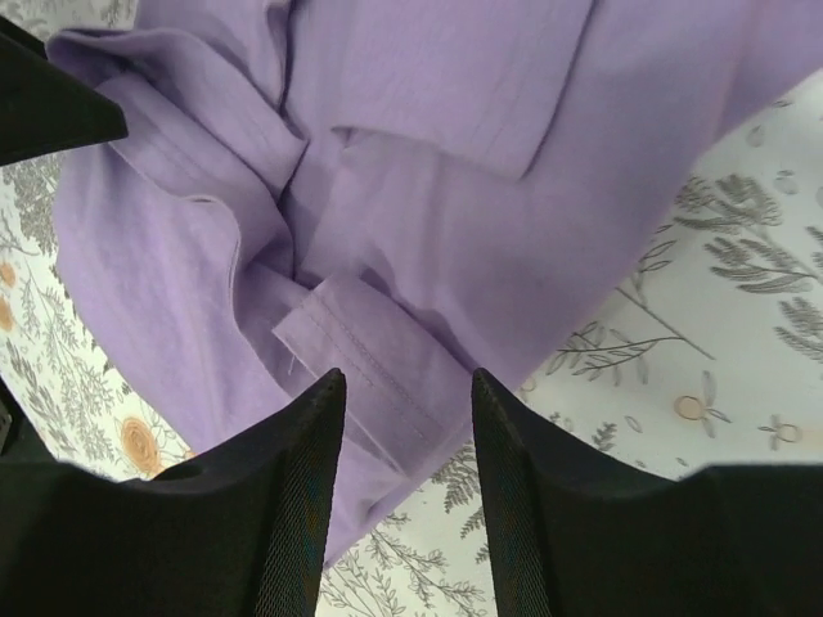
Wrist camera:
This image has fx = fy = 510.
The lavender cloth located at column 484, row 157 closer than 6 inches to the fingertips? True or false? True
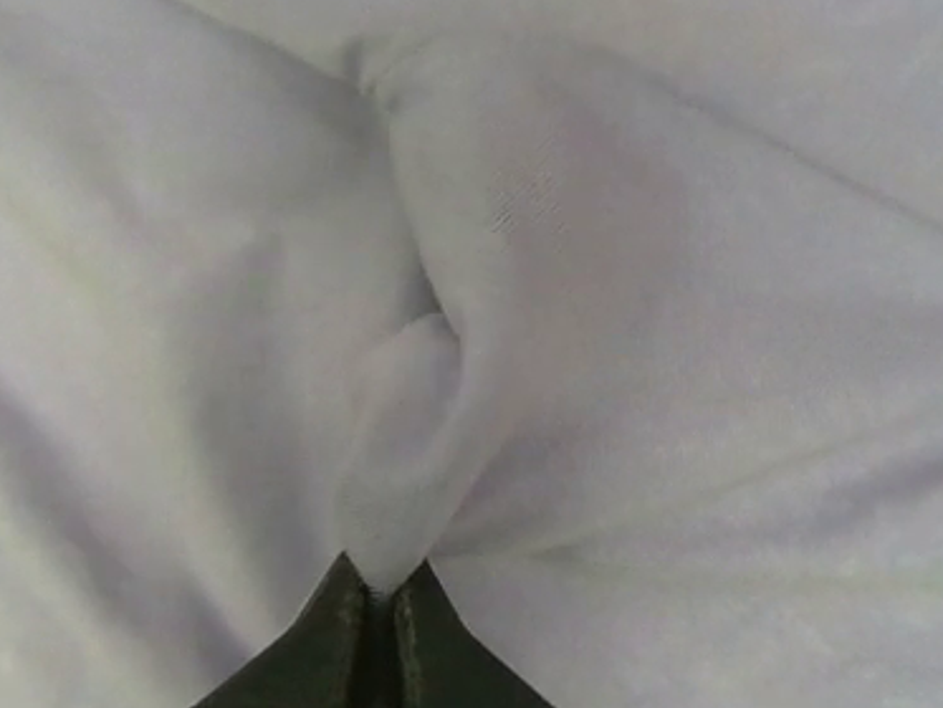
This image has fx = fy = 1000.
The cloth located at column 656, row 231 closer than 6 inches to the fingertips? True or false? True
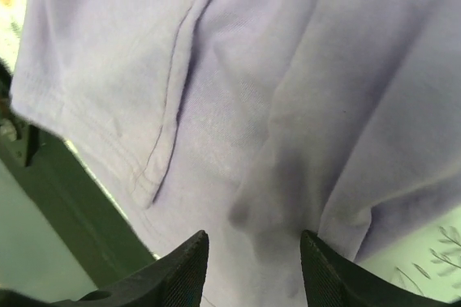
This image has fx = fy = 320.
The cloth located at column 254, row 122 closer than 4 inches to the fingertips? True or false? True
